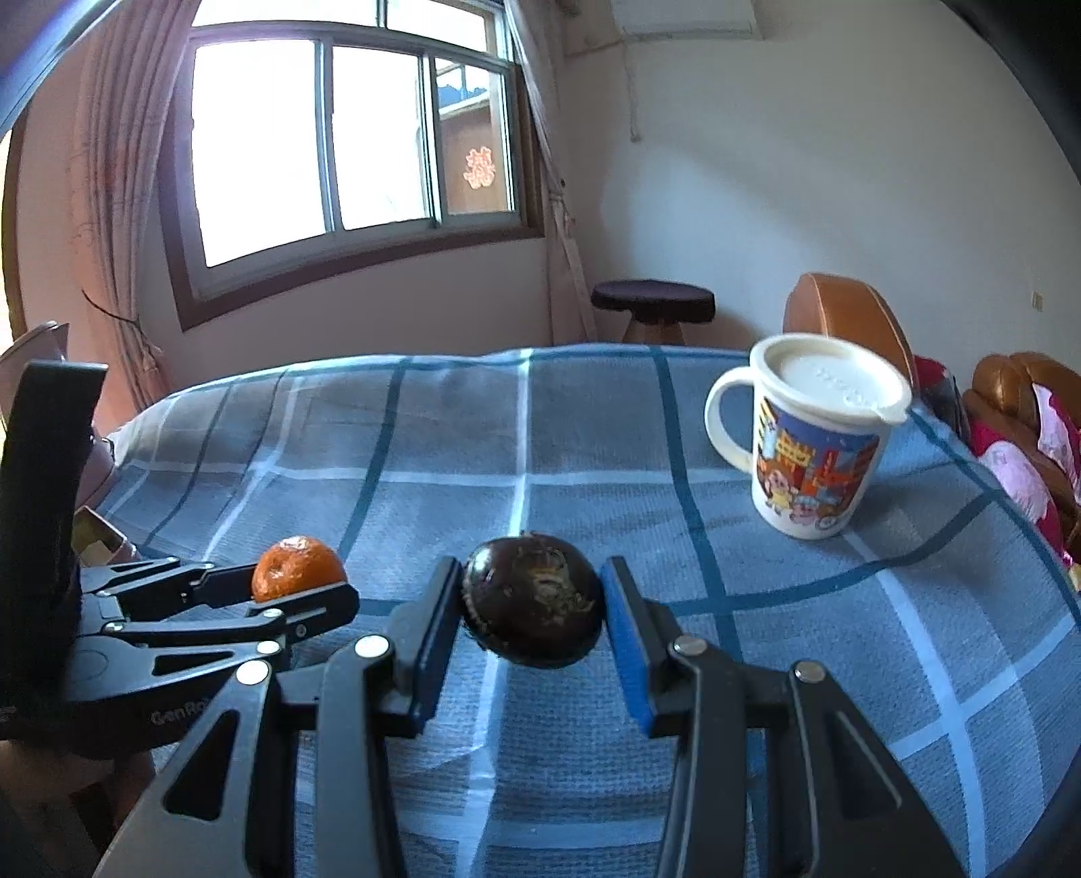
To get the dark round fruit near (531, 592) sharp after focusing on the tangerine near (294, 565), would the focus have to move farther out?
No.
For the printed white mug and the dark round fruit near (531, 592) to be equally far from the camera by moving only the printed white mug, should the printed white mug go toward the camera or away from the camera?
Toward the camera.
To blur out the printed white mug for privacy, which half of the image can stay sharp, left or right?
Left.
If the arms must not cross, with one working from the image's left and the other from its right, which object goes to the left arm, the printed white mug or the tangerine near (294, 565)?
The tangerine.
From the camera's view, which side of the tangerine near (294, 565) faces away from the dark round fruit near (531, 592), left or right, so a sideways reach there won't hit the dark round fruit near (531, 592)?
Left.
